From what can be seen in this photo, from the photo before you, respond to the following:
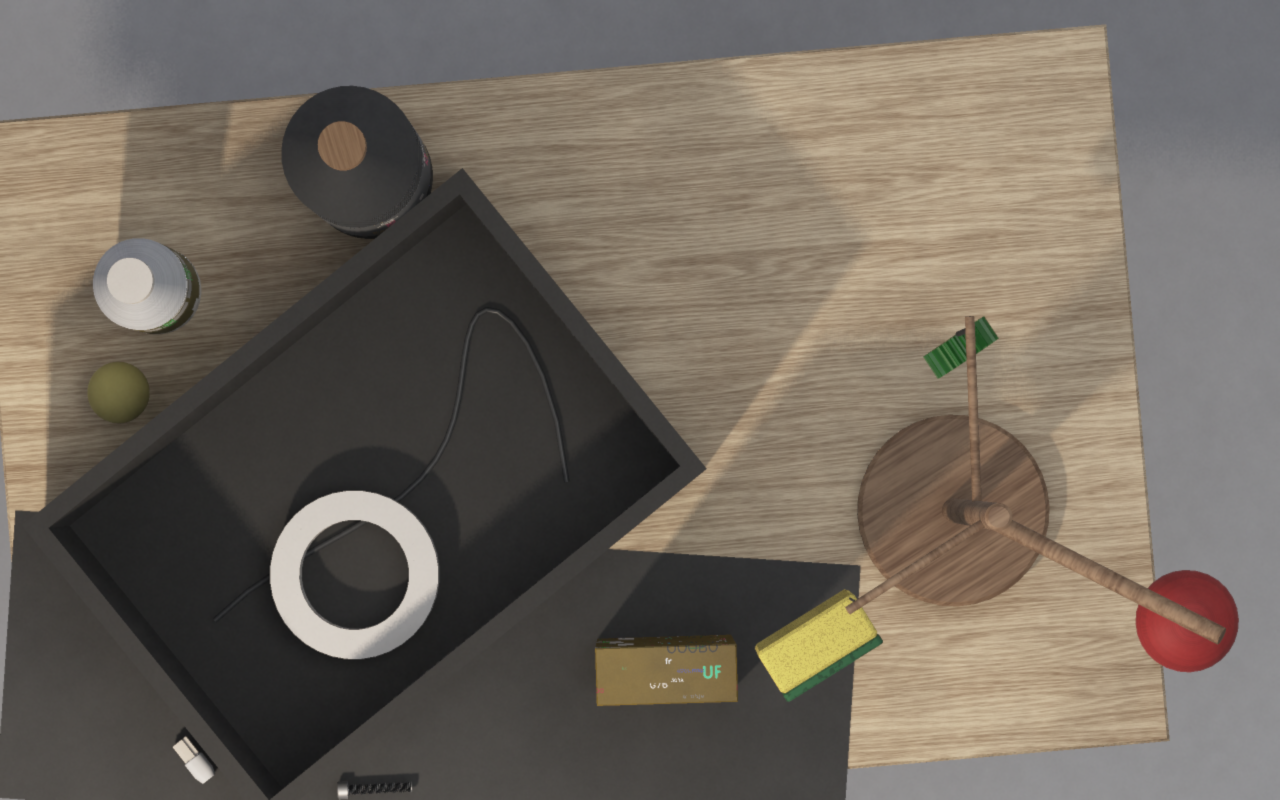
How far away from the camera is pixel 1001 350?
126.94 inches

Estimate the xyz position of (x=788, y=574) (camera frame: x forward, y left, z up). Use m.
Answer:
(3.222, -0.103, -0.121)

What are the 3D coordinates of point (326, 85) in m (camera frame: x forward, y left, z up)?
(4.045, 0.274, 0.275)

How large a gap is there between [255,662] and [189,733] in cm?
6.8

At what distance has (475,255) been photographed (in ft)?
10.57

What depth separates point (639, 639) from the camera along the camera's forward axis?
3.18 metres

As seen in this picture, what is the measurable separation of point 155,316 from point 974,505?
57.2cm

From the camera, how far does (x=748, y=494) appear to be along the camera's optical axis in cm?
322.3

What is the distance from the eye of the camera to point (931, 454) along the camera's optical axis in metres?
3.21

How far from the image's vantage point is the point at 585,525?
3.22 meters

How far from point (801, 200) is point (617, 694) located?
15.66 inches

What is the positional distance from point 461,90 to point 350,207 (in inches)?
10.73

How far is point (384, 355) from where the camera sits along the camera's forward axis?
10.566 feet

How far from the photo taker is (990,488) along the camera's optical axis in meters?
3.21

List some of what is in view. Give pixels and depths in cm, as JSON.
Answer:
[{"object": "ball", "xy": [118, 392], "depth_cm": 318.1}, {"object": "bottle", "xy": [355, 160], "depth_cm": 291.5}]
